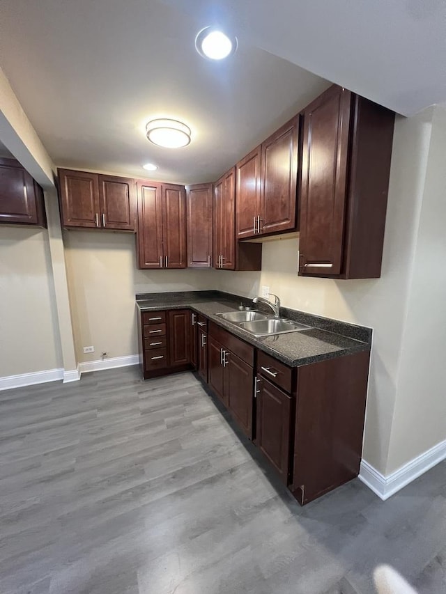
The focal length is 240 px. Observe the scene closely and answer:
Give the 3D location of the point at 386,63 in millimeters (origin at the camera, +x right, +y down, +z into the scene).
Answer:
(643, -921, 939)

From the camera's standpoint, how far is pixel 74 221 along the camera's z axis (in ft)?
8.72

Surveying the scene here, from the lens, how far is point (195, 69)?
1.35 metres

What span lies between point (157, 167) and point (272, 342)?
2424 mm

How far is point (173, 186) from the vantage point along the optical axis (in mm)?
3070

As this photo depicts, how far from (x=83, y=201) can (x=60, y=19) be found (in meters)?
1.83

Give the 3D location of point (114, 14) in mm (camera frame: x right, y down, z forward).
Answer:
(-475, -1239, 1045)

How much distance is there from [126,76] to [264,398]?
2.16 metres

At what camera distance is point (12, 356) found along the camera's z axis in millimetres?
2852

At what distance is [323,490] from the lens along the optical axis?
1521mm

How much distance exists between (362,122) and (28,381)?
4.05m

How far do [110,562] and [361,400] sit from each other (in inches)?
64.9

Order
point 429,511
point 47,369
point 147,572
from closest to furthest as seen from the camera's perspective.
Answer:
point 147,572, point 429,511, point 47,369

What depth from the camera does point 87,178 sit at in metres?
2.67

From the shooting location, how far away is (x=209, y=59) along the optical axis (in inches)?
50.2

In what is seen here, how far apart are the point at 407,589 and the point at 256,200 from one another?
8.12 ft

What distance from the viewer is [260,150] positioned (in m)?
2.02

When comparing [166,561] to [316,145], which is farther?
[316,145]

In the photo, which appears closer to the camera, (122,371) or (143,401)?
(143,401)

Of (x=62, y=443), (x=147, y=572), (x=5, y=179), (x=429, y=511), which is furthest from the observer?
(x=5, y=179)

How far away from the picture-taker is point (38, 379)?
9.77ft

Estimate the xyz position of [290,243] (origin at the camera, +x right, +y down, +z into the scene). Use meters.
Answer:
(0.64, -0.51, 2.26)

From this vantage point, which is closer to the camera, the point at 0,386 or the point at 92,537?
the point at 92,537
